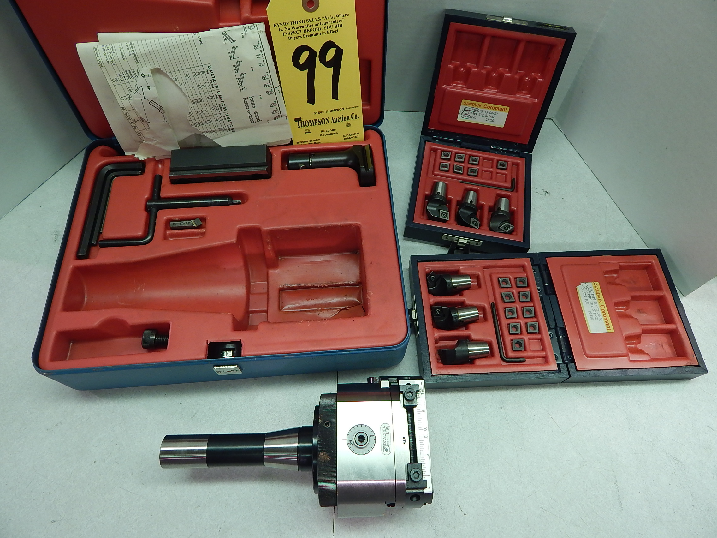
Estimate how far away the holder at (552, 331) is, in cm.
44.7
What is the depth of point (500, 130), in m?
0.413
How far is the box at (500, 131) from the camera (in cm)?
47.5
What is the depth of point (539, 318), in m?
0.436
